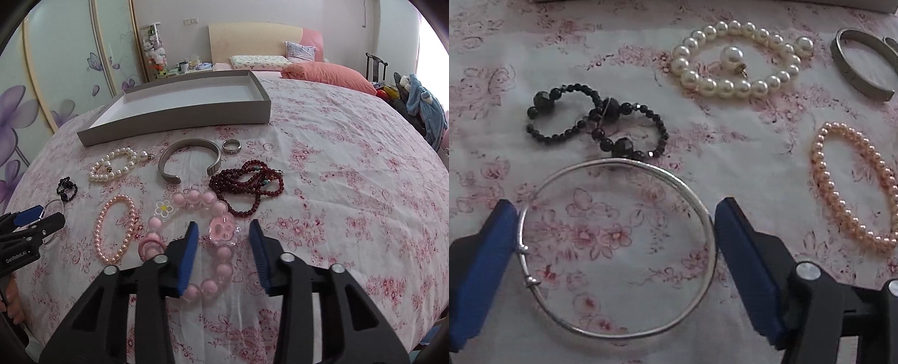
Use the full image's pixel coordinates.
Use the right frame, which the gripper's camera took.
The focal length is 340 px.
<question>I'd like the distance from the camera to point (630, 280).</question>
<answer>12.1 centimeters</answer>
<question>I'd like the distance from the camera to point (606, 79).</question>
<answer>16.2 centimeters</answer>
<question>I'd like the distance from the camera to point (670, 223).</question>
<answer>13.4 centimeters</answer>
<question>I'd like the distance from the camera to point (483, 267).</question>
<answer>7.5 centimeters</answer>
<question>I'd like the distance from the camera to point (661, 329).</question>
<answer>11.4 centimeters</answer>
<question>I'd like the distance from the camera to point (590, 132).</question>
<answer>14.6 centimeters</answer>
